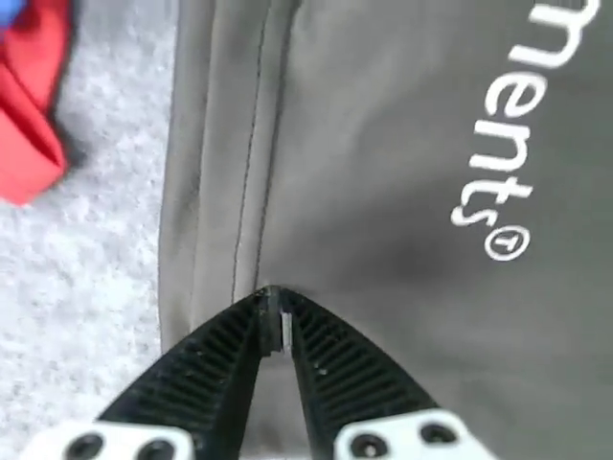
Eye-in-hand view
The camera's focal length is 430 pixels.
[INFO] the spot at (x=472, y=167) depth (centimeters): 11.4
[INFO] depth of the spot at (x=488, y=171) (centimeters): 11.4
[INFO] distance from camera to the spot at (x=493, y=385) (centimeters): 14.4
[INFO] straight-line distance the spot at (x=493, y=385) to the spot at (x=199, y=184) (centimeters): 11.4
[INFO] the spot at (x=44, y=223) observed depth (centimeters): 12.8
